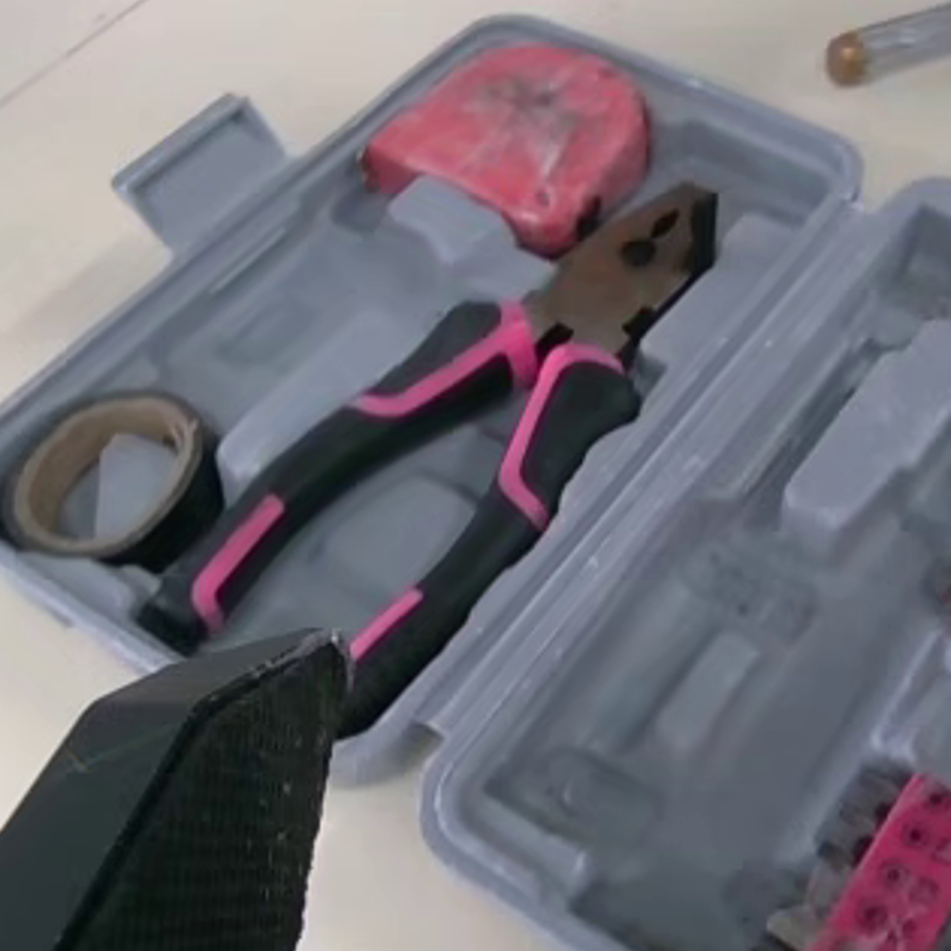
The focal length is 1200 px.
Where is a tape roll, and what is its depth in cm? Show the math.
Position in the image: (167, 421)
Edges: (21, 462), (221, 490)
Size in pixels = sqrt((221 - 21)^2 + (490 - 462)^2) = 202 px
Actual size: about 4.3 cm
Distance = focal length * actual size / size in pixels = 1200 * 4.3 / 202 = 25.5 cm
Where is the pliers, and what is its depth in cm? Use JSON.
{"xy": [563, 345], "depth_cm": 25.2}
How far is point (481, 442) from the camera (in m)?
0.257
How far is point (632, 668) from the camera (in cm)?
22.4
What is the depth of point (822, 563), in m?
0.237
